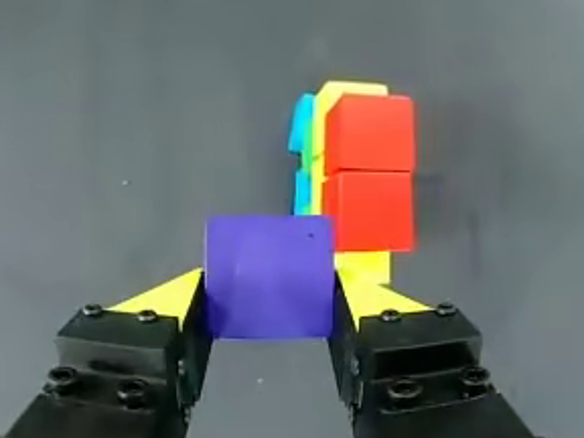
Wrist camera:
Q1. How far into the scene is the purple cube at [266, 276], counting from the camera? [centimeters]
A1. 9.3 cm

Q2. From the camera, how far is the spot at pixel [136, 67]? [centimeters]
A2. 26.1 cm

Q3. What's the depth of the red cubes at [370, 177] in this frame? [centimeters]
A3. 15.7 cm

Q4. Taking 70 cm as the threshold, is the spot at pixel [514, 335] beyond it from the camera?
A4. no

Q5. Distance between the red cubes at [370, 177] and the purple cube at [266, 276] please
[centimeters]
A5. 7.8 cm

